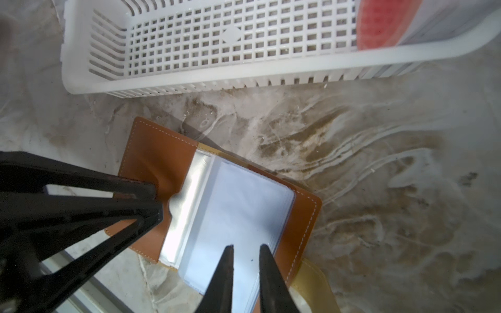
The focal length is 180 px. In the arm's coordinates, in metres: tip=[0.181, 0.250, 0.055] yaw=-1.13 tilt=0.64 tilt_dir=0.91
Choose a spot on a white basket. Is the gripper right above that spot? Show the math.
White basket: at (139, 48)
Where the gripper would land: (258, 236)
Error right in the image ≈ -0.118 m
Error up in the image ≈ 0.156 m
Image right, in the arm's axes = (cos(yaw), sin(yaw)) = (cos(-1.13), sin(-1.13)) = (0.427, -0.904)
Image up, in the arm's axes = (-sin(yaw), cos(yaw)) = (0.904, 0.427)
Move = error right · image right + error up · image up = -0.118 · (0.427, -0.904) + 0.156 · (0.904, 0.427) = (0.091, 0.173) m
Target = tip + move = (0.181, 0.250) + (0.091, 0.173) = (0.272, 0.423) m
Distance to move = √(0.091² + 0.173²) = 0.195 m
Lined up (within 0.02 m)? 0.195 ≥ 0.02, so no
